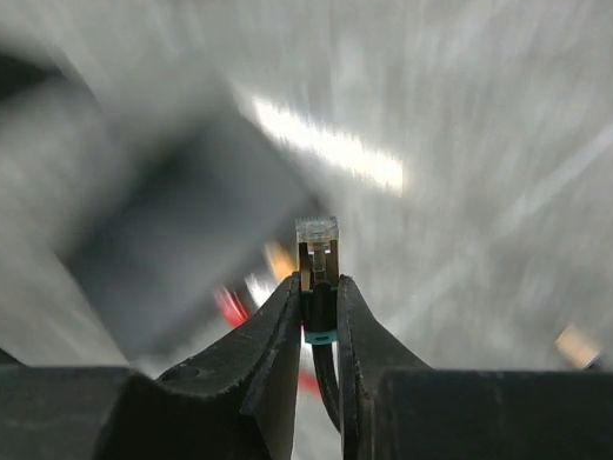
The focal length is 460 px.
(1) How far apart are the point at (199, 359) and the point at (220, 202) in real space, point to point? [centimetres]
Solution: Best guess: 24 cm.
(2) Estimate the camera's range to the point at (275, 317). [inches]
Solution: Its depth is about 4 in.
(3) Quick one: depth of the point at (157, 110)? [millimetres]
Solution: 371 mm or so.
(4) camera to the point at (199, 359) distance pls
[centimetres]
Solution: It's 8 cm away.
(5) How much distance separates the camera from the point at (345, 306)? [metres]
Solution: I'd say 0.12 m.
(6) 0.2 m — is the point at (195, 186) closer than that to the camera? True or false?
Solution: false
